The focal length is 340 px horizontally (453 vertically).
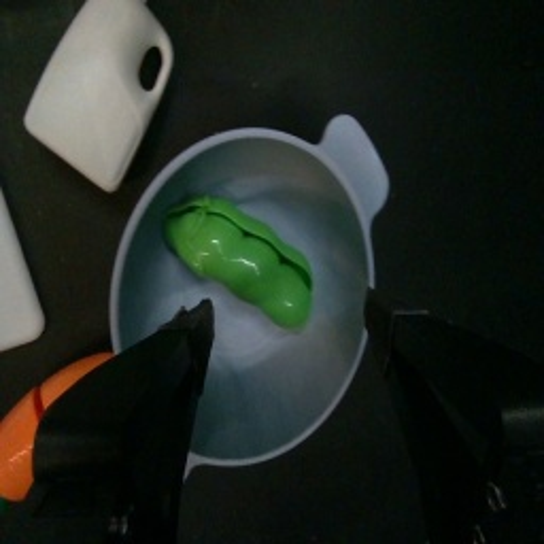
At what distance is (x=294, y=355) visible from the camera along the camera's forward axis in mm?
218

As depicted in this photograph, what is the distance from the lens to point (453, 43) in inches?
8.68

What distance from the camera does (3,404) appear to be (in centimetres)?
18.0

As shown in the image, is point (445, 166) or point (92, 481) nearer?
point (92, 481)

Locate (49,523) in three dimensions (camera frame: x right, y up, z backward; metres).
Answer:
(-0.044, -0.037, -0.065)

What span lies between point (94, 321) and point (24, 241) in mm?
46

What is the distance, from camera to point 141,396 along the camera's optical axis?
0.079m

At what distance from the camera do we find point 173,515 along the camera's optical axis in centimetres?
10.1

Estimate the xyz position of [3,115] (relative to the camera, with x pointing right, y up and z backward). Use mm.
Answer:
(-129, 55, -158)

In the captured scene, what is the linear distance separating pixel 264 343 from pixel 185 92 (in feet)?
0.399

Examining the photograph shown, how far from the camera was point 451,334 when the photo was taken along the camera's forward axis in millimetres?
100

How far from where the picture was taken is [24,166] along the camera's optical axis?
164mm

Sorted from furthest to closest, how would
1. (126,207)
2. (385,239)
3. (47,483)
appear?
(385,239)
(126,207)
(47,483)

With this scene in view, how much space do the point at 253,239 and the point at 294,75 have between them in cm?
7.8

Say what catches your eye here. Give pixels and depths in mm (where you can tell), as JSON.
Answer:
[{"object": "pale grey bowl", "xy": [256, 400]}, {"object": "bright green pea", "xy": [241, 262], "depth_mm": 173}]

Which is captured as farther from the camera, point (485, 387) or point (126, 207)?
point (126, 207)

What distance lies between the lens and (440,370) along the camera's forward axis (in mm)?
91

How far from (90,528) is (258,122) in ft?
0.541
